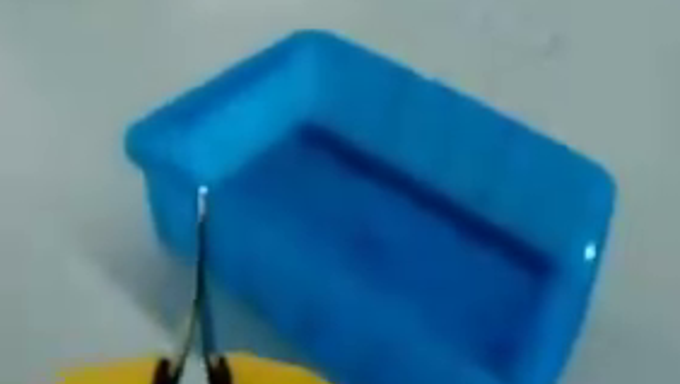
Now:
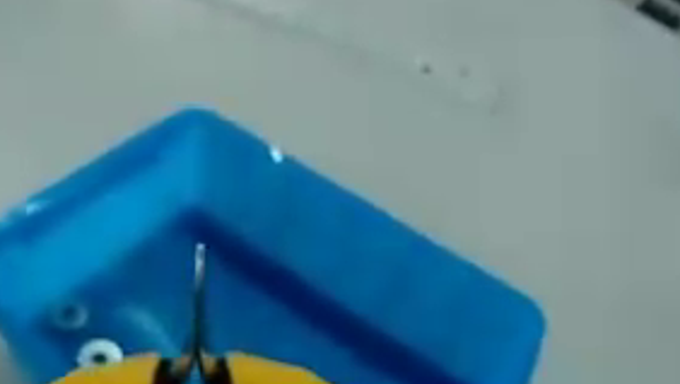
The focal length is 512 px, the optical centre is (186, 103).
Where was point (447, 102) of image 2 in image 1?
[509, 43]
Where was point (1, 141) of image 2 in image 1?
[122, 80]
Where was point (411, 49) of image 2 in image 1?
[473, 1]
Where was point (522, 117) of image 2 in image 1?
[576, 56]
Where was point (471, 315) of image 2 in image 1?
[553, 188]
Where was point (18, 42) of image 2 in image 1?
[119, 2]
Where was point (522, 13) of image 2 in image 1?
out of view
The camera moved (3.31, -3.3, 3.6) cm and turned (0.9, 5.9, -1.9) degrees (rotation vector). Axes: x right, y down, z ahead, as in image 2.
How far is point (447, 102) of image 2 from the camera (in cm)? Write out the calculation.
In image 1: (509, 43)
Lens distortion: too large to triangulate
Depth ≈ 33.3 cm
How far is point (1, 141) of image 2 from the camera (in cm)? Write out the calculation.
In image 1: (122, 80)
Lens distortion: too large to triangulate
Depth ≈ 27.8 cm
